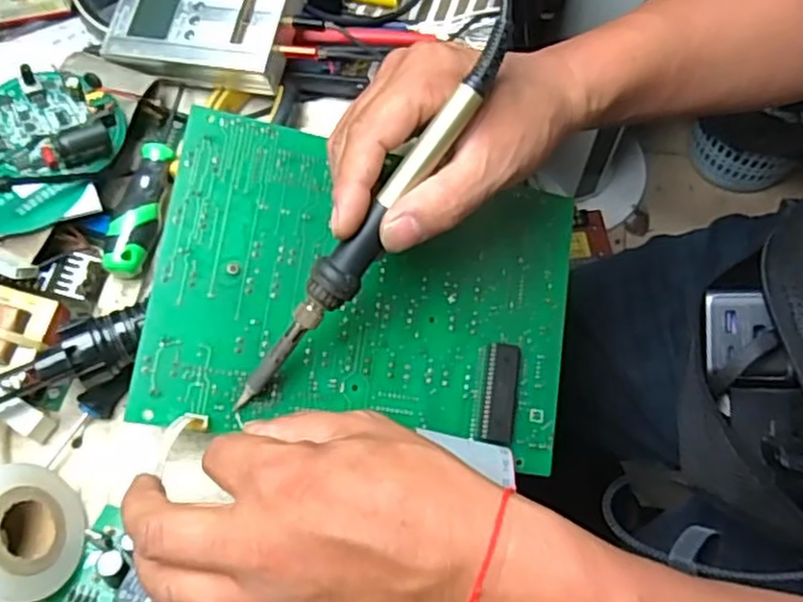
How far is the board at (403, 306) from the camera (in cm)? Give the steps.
Edge pixels: (152, 264), (564, 317)
Actual size: about 21.6 cm
Apparent size = sqrt((564 - 152)^2 + (317 - 264)^2) = 415 px
Focal length: about 700 px
Depth = focal length * actual size / apparent size = 700 * 21.6 / 415 = 36.4 cm
